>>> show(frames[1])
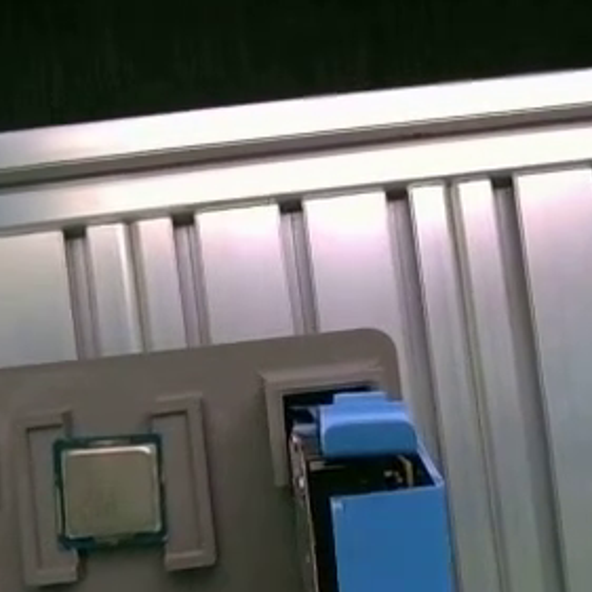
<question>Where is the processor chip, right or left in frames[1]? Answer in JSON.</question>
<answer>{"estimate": "left"}</answer>
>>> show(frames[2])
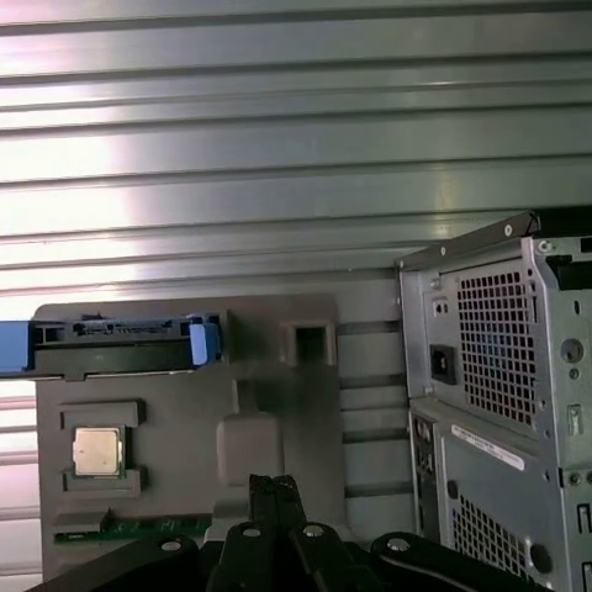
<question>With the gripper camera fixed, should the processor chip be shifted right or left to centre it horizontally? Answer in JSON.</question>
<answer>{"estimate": "right"}</answer>
